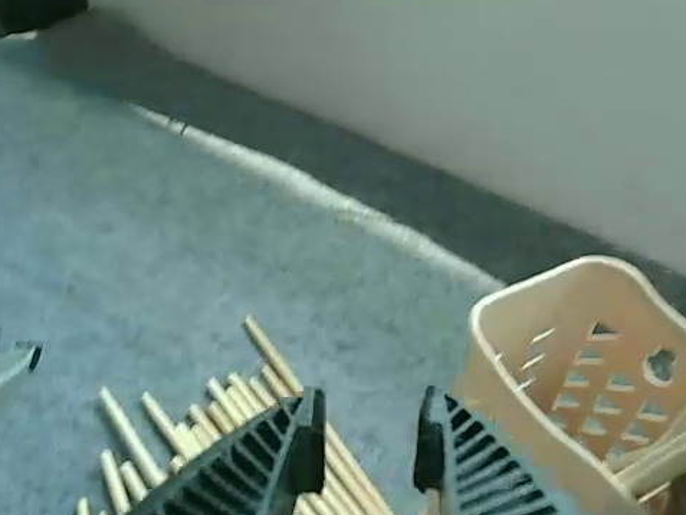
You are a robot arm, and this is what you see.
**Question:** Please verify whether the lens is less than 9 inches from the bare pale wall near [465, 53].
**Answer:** no

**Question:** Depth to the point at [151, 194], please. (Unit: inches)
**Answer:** about 19.5 inches

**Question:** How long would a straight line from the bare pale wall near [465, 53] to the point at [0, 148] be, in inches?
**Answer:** about 14.5 inches

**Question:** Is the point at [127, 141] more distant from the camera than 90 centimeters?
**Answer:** no

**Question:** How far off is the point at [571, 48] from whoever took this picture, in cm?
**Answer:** about 44.8 centimeters

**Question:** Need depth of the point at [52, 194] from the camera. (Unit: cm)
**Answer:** about 48.5 centimeters

